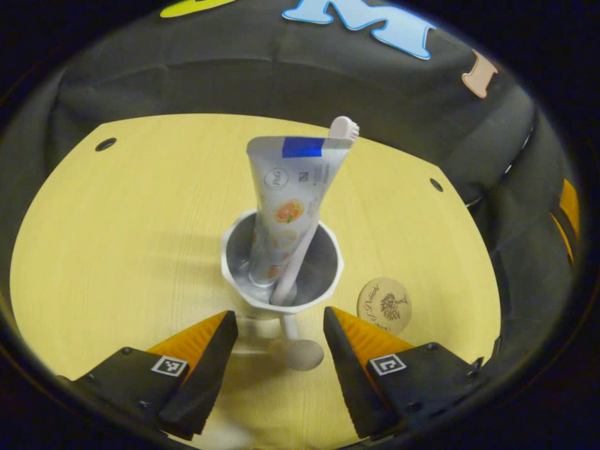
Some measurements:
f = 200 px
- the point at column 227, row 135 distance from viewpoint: 386 mm
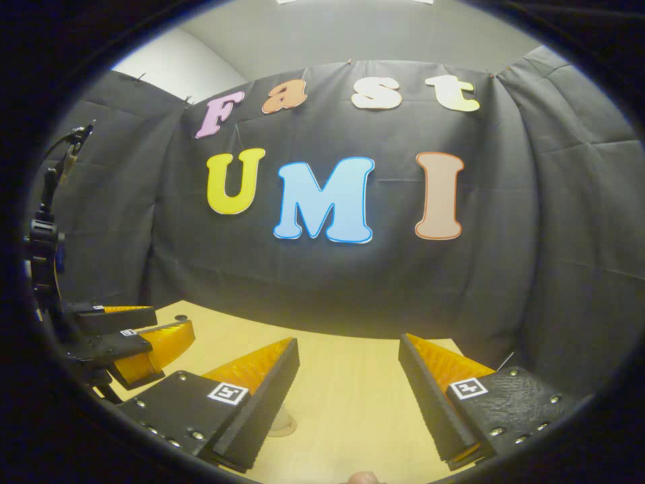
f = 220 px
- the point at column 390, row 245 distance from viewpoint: 630 mm
